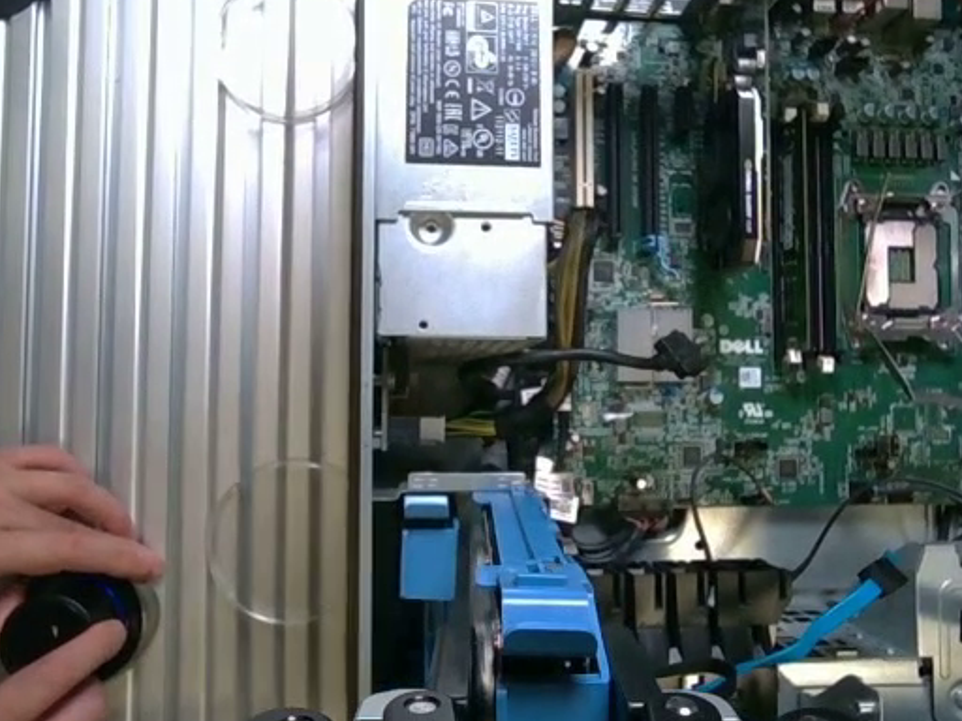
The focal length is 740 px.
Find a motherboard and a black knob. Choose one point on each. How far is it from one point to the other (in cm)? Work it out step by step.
Motherboard: pixel (863, 316), depth ≈ 43.8 cm
Black knob: pixel (70, 601), depth ≈ 36.9 cm
Difference across the image ≈ 45.9 cm
Depth difference = 43.8 - 36.9 = 6.9 cm
Straight-line distance = √(difference across the image² + depth difference²) = √(45.9² + 6.9²) = 46.4 cm
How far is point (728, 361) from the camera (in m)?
0.433
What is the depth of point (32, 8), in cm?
43.1
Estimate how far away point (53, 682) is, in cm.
34.6
